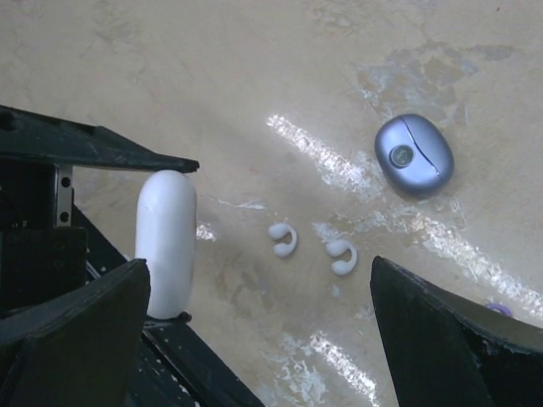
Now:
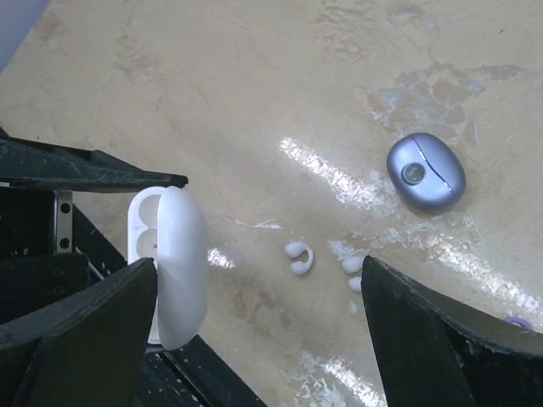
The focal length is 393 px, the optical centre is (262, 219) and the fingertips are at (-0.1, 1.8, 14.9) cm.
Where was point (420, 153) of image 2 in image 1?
[409, 136]
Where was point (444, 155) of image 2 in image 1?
[433, 138]
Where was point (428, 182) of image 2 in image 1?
[415, 166]
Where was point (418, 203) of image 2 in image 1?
[405, 187]
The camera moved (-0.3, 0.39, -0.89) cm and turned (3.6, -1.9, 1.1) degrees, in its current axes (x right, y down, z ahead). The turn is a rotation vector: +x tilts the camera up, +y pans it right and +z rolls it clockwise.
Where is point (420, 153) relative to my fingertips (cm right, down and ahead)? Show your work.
Match in image 1: (409, 136)
Lens distortion: small
Corrected for the turn = (409, 136) rotated by (-3.6, 1.9, -1.1) degrees = (421, 158)
Shift in y = 158 − 153 = 5 px, too small to triangulate
Estimated depth ≈ 29.0 cm
Right of the camera = (x − centre x) × depth ÷ focal length = (420 − 262) × 29.0 ÷ 393 = 11.7 cm
Down from the camera = (y − centre y) × depth ÷ focal length = (153 − 219) × 29.0 ÷ 393 = -4.9 cm
From the fingertips = (right, down, depth) − fingertips = (11.7, -4.9, 29.0) − (-0.1, 1.8, 14.9) = (11.8, -6.7, 14.1) cm
Between the fingers? no
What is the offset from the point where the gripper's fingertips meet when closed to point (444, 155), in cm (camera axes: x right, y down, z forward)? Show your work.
Match in image 1: (433, 138)
Lens distortion: small
Corrected for the turn = (433, 138) rotated by (-3.6, 1.9, -1.1) degrees = (445, 159)
Shift in y = 159 − 155 = 4 px, too small to triangulate
Estimated depth ≈ 28.5 cm
Right of the camera = (x − centre x) × depth ÷ focal length = (444 − 262) × 28.5 ÷ 393 = 13.2 cm
Down from the camera = (y − centre y) × depth ÷ focal length = (155 − 219) × 28.5 ÷ 393 = -4.6 cm
From the fingertips = (right, down, depth) − fingertips = (13.2, -4.6, 28.5) − (-0.1, 1.8, 14.9) = (13.3, -6.4, 13.6) cm
Between the fingers? no
